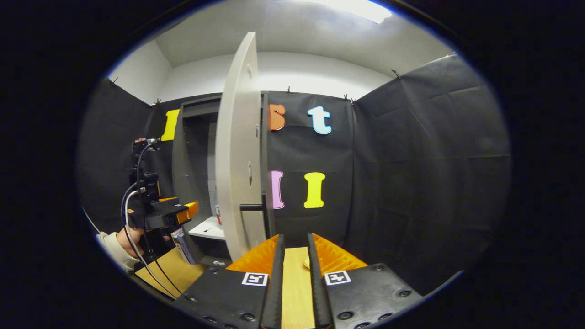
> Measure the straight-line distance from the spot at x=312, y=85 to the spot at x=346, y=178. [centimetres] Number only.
92.5
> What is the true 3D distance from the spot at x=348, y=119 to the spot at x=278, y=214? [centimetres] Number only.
96.3
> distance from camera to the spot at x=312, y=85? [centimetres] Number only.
106.7
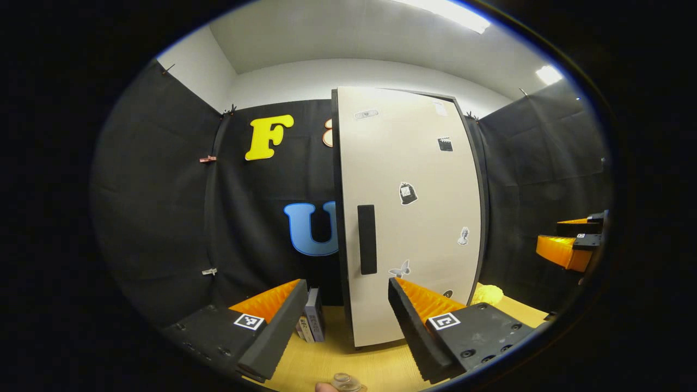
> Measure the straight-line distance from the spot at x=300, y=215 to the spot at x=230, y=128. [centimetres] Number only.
78.5
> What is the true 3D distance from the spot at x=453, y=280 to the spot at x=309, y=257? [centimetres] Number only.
66.0
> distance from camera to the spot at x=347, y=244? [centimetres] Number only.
36.0
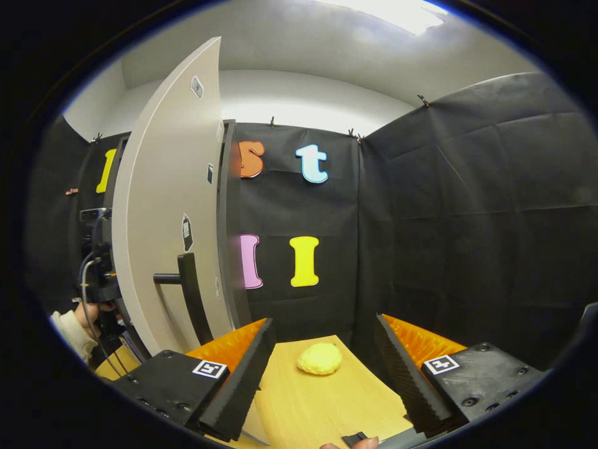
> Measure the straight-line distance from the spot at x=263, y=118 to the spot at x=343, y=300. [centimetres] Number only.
127.9
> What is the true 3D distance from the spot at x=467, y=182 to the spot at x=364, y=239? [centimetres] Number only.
63.3
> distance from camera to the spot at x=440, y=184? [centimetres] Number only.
54.6
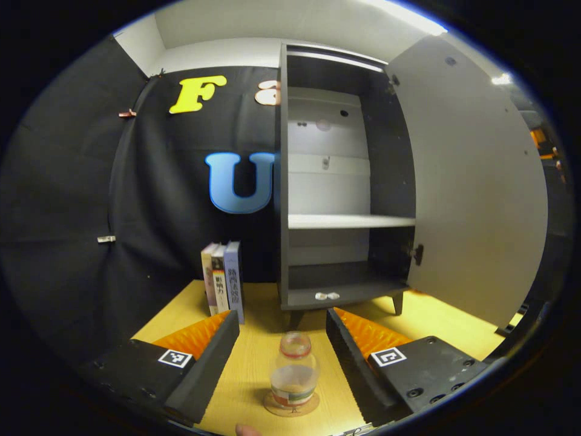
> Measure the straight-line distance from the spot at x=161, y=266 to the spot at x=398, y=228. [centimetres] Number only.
97.2
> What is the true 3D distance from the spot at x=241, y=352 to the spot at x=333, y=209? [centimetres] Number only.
58.7
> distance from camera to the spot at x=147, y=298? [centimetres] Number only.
70.8
